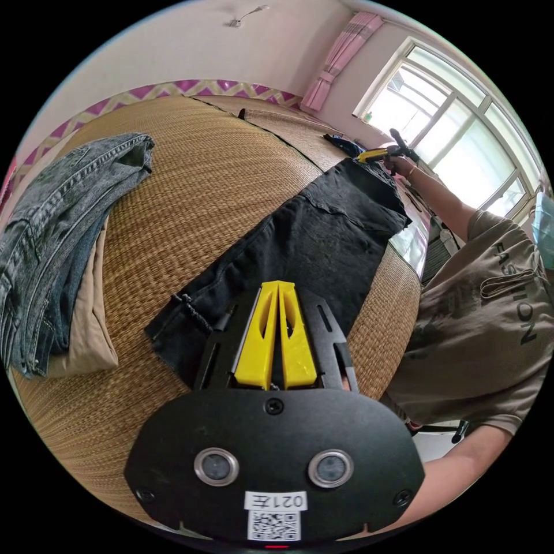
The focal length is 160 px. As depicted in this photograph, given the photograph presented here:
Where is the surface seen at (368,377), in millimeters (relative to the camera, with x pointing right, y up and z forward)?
(139, -147, 204)

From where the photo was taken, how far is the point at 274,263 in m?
0.230

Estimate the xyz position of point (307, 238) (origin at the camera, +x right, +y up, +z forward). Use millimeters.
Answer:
(52, 76, 275)

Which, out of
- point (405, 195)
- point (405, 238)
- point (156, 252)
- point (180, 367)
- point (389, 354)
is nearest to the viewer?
point (180, 367)

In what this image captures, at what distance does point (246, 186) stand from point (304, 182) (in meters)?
0.172

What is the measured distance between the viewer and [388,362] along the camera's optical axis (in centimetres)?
22.6

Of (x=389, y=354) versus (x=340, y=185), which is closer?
(x=389, y=354)

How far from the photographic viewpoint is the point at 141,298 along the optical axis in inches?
6.18

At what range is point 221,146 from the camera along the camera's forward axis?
346mm

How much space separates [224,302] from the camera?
0.169 meters

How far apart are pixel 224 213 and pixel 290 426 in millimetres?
278

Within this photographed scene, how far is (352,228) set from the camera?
331 millimetres

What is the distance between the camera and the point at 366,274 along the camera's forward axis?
11.09 inches

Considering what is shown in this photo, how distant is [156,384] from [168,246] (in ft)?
0.579

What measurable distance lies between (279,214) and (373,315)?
0.244 metres

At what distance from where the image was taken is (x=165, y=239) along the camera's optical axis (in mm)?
196

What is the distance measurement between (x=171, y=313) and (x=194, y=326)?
0.026 metres

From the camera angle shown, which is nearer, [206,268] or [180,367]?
[180,367]

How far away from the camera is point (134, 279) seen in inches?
6.33

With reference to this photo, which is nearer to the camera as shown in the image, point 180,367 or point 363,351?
point 180,367

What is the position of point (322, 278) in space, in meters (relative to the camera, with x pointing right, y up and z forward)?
(0.069, 0.005, 0.246)

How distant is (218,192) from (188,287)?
20.0cm

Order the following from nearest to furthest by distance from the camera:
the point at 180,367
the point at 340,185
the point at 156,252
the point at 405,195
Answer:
the point at 180,367
the point at 156,252
the point at 340,185
the point at 405,195
